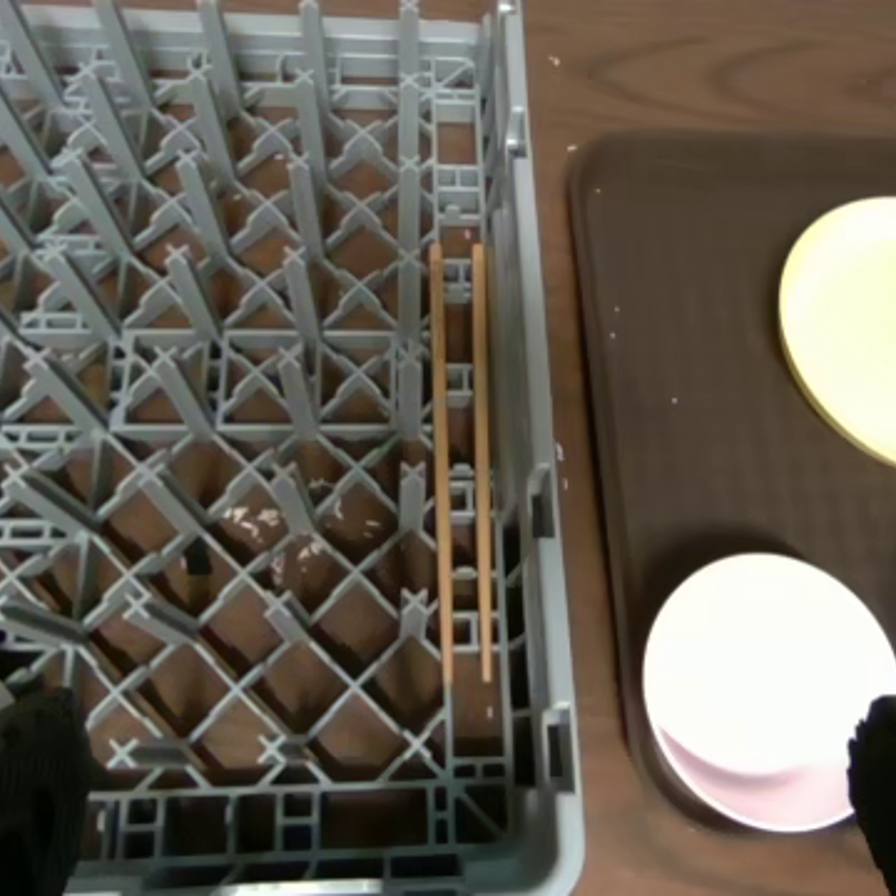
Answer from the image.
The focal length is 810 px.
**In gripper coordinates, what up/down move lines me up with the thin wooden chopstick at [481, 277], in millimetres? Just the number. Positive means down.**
42

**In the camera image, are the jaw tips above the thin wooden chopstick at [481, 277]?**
no

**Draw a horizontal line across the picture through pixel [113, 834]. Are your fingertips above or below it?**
above

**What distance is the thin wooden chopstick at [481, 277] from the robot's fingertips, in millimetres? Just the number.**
383

